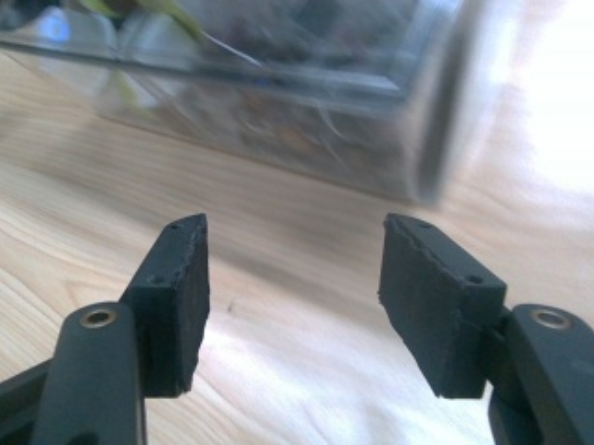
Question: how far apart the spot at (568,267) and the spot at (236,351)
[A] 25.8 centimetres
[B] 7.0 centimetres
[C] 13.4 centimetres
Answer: C

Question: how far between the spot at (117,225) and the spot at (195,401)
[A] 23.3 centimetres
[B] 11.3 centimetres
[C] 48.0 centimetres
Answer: B

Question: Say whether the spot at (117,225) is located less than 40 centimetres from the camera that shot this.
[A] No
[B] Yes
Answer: B

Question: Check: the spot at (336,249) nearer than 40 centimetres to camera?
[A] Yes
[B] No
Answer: A

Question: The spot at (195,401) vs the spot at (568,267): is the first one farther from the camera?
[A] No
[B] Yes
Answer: A

